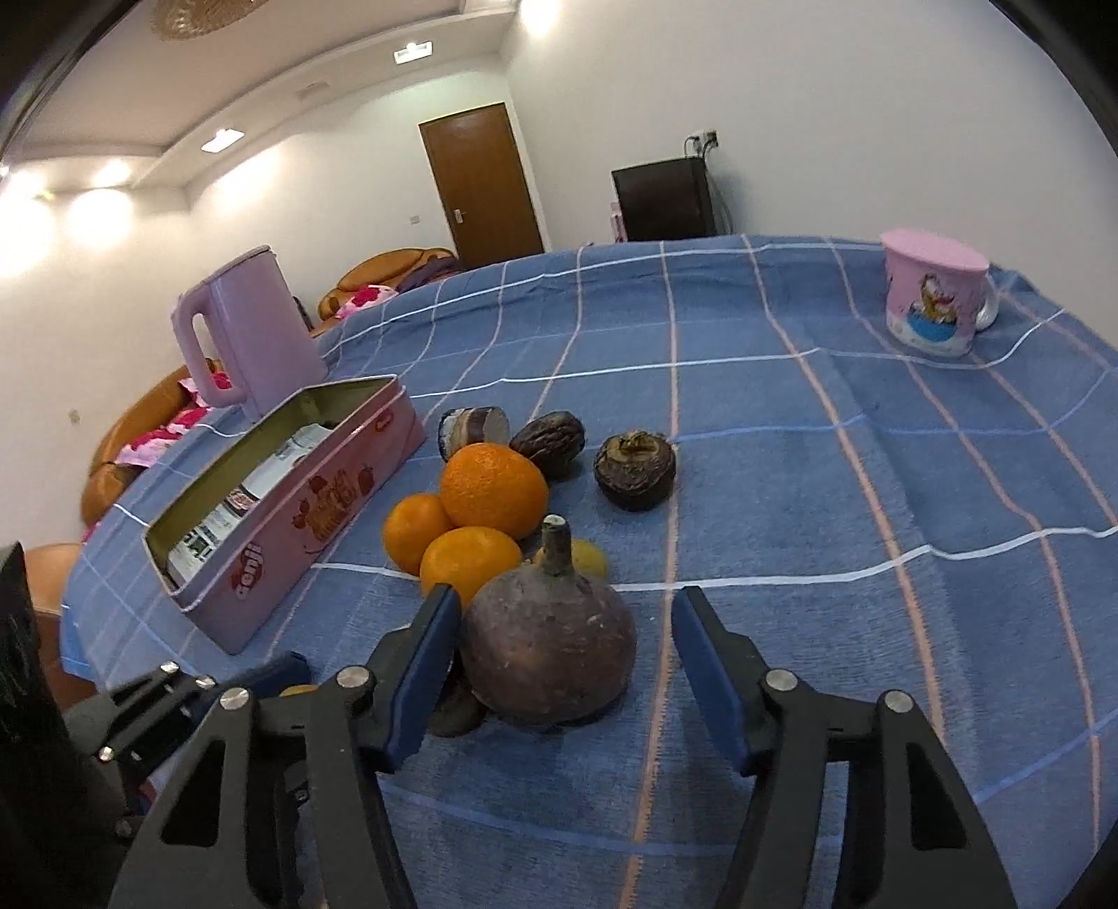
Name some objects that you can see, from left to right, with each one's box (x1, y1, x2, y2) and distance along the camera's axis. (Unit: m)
1. pink rectangular tin box: [145, 376, 425, 654]; 0.241 m
2. pink plastic pitcher: [171, 246, 327, 422]; 0.431 m
3. brown leather sofa: [317, 248, 454, 320]; 3.322 m
4. orange fruit: [382, 493, 454, 575]; 0.170 m
5. orange fruit: [419, 527, 522, 609]; 0.143 m
6. brown wooden door: [420, 103, 544, 269]; 3.269 m
7. dried brown mushroom: [428, 652, 487, 738]; 0.111 m
8. orange fruit: [440, 443, 549, 540]; 0.167 m
9. dried brown mushroom: [509, 411, 586, 480]; 0.199 m
10. yellow-green fruit: [532, 538, 609, 579]; 0.147 m
11. dried brown mushroom: [594, 430, 676, 511]; 0.179 m
12. black television: [612, 157, 720, 241]; 1.436 m

